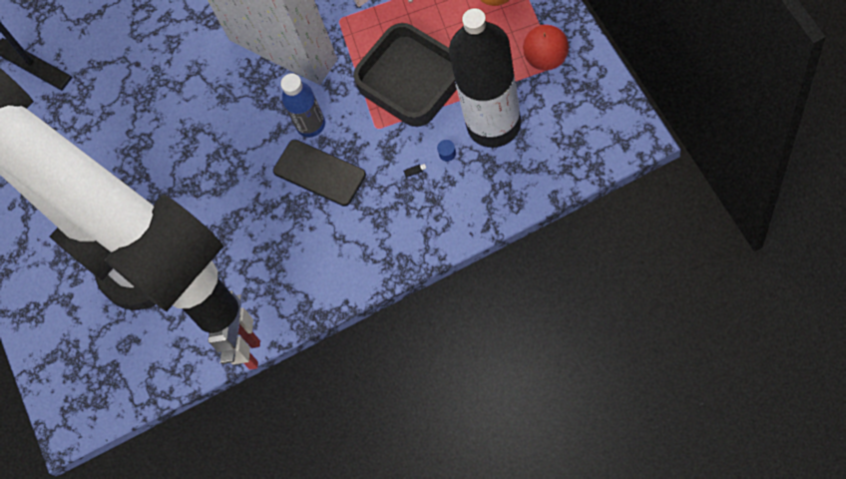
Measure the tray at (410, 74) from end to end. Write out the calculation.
True span ≈ 15.8 cm
Edges: (370, 49), (448, 99)
Span in the image = √((448 - 370)² + (99 - 49)²) = 93 px
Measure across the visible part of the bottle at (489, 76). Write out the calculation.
True span ≈ 8.5 cm
Edges: (456, 82), (514, 73)
Span in the image = √((514 - 456)² + (82 - 73)²) = 59 px
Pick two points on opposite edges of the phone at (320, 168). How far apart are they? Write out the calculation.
True span ≈ 6.7 cm
Edges: (311, 191), (328, 153)
Span in the image = √((328 - 311)² + (191 - 153)²) = 42 px
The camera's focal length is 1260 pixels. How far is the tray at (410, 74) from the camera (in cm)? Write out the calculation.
Distance = focal length · true span / span in the image = 1260 · 15.8 / 93 = 214.1 cm
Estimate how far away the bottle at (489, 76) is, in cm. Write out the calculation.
Distance = focal length · true span / span in the image = 1260 · 8.5 / 59 = 181.5 cm
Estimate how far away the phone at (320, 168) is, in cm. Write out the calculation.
Distance = focal length · true span / span in the image = 1260 · 6.7 / 42 = 201.0 cm
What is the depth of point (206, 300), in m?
1.60
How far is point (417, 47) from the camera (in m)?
2.06
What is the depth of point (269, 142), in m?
2.04
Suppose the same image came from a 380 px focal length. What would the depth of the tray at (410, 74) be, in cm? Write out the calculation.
Distance = focal length · true span / span in the image = 380 · 15.8 / 93 = 64.6 cm
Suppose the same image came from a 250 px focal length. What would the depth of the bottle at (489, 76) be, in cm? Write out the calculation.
Distance = focal length · true span / span in the image = 250 · 8.5 / 59 = 36.0 cm
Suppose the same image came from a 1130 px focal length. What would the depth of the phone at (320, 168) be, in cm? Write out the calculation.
Distance = focal length · true span / span in the image = 1130 · 6.7 / 42 = 180.3 cm
